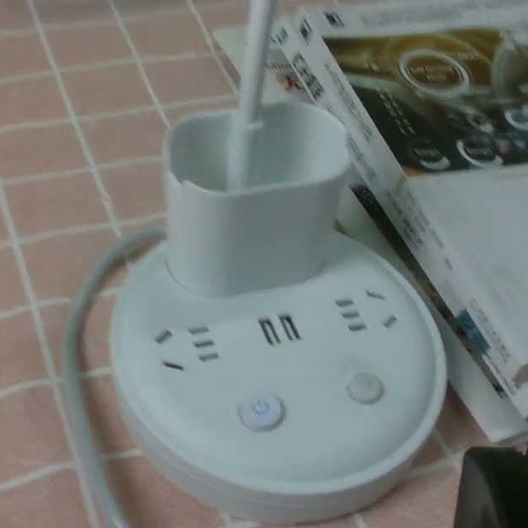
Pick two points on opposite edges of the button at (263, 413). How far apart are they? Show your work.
Physical span ≈ 1.7 cm
Edges: (238, 413), (284, 413)
Span in pixels = 284 − 238 = 46 px
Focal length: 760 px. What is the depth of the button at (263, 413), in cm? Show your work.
Distance from the camera = focal length × physical span ÷ span in pixels = 760 × 1.7 ÷ 46 = 28.1 cm
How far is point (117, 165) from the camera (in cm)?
39.5
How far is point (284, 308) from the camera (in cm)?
30.9
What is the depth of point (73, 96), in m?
0.42
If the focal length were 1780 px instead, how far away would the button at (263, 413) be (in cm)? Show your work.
Distance from the camera = focal length × physical span ÷ span in pixels = 1780 × 1.7 ÷ 46 = 65.8 cm
